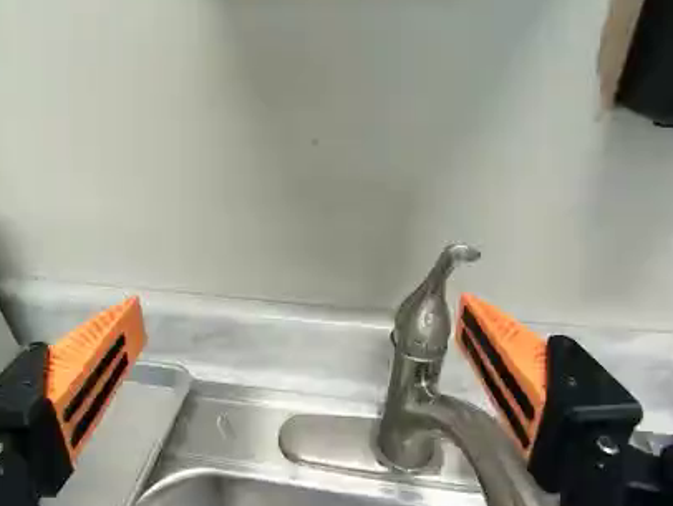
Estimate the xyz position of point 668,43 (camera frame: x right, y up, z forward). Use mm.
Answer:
(230, 145, 282)

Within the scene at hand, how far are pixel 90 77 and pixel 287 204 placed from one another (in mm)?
231

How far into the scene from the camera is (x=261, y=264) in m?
0.46

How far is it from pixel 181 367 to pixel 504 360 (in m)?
0.43

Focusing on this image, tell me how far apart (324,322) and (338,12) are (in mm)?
322

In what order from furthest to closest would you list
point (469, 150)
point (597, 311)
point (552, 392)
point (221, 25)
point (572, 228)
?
point (597, 311) → point (572, 228) → point (469, 150) → point (221, 25) → point (552, 392)

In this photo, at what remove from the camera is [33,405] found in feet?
0.35

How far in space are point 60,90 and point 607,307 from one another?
2.010 feet

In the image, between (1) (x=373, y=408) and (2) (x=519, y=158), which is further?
(1) (x=373, y=408)

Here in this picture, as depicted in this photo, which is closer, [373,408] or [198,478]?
[198,478]

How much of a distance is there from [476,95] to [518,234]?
0.15 meters

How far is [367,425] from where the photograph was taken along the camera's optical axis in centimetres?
45.8

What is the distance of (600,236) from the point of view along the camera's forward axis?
1.348ft

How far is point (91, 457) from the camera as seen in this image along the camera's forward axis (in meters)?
0.42

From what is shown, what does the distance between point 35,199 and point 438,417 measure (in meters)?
0.48

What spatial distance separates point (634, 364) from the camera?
463 millimetres

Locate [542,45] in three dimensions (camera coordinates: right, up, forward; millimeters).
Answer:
(163, 165, 317)

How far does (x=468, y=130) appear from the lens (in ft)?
1.18

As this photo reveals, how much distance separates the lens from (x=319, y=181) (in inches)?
15.59

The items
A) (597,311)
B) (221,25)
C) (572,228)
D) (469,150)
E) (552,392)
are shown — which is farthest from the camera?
(597,311)

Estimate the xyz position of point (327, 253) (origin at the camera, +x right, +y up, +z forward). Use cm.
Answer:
(-1.2, 0.0, 44.5)

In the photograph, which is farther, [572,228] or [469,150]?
[572,228]

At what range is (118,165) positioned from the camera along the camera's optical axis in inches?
15.80
